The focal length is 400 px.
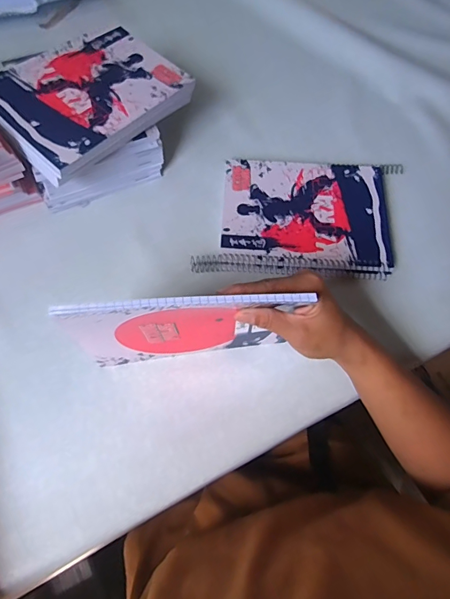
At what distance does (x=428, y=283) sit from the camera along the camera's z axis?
0.469m

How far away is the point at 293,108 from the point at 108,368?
0.427 m

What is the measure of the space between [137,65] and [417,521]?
0.545 metres

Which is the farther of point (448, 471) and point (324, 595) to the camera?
point (448, 471)

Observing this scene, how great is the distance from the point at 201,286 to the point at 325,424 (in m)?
0.254

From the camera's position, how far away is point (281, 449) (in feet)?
1.677

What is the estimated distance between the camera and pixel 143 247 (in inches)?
18.85

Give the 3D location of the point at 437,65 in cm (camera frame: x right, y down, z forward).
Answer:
(32.4, -35.7, 61.5)

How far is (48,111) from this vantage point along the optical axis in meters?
0.443

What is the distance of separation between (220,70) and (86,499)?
1.940 feet

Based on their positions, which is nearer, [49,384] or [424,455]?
[424,455]

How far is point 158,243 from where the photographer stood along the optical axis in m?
0.480

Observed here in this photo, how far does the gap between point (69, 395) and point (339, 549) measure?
28.2 centimetres

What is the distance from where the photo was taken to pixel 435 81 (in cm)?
58.0

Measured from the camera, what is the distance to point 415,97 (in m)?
0.565

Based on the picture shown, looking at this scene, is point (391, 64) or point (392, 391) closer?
point (392, 391)

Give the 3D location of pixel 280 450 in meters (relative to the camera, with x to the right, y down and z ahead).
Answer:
(0.070, 0.191, 0.510)

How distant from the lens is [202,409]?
0.405 metres

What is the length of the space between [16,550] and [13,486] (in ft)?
0.171

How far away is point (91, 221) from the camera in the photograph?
49.7 centimetres

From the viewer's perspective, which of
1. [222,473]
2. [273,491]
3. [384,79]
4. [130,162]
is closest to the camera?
[222,473]

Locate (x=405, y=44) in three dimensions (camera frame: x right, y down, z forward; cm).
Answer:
(29.3, -41.4, 65.4)

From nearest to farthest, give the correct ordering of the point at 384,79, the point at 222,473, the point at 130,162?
the point at 222,473, the point at 130,162, the point at 384,79
